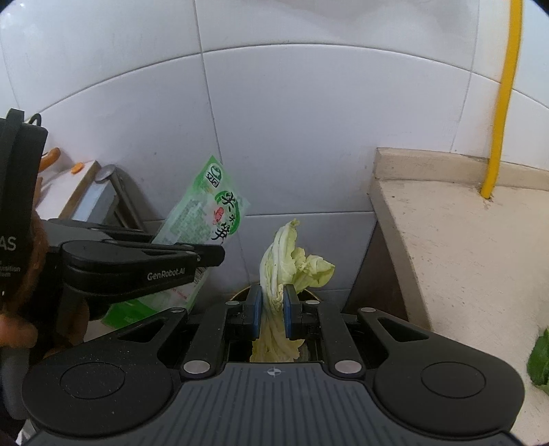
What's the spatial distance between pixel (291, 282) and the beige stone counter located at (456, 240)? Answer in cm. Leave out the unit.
21.9
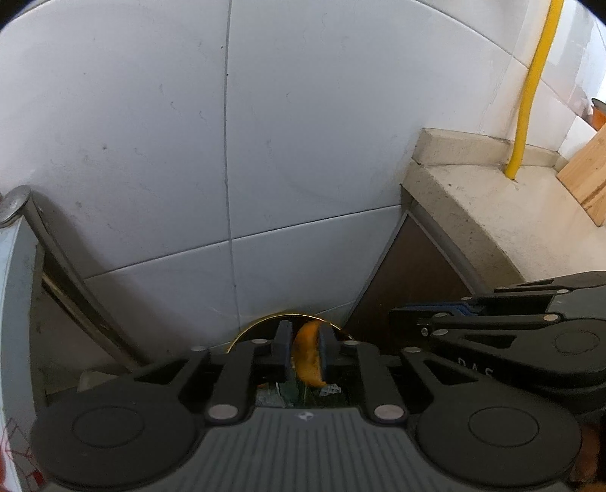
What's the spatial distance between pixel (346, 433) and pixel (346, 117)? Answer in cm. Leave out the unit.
22.8
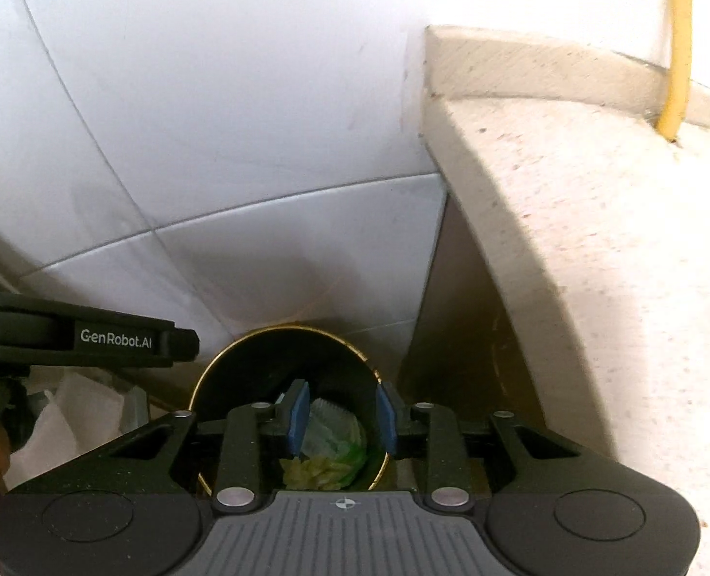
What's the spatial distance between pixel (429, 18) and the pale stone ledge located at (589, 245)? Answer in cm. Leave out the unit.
14.0
